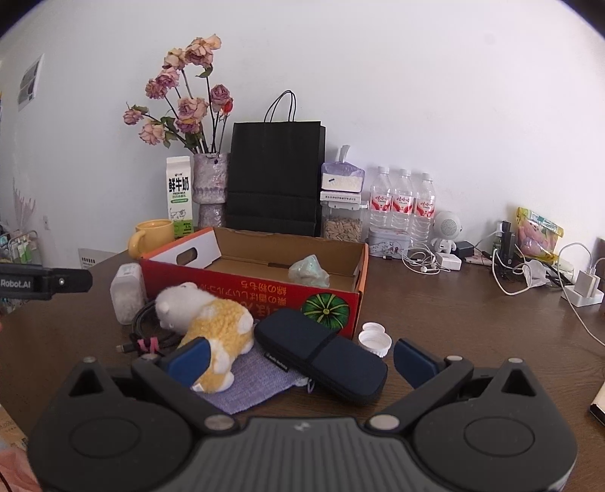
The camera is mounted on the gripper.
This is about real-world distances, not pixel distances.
As the crow flies, the point at (430,162) to the point at (418,48) is 368 millimetres.
Measured from the camera, the farther of the point at (204,386) and the point at (430,162) is the point at (430,162).
The point at (334,75) appears at a camera distance of 668 millimetres.
The point at (192,58) appears at a camera distance of 456 millimetres.
In the real scene, the point at (95,373) and the point at (365,141) are separated by 811 millimetres, point to point.
The real-world distance between the point at (334,75) and the point at (204,386) is approximately 827 millimetres.
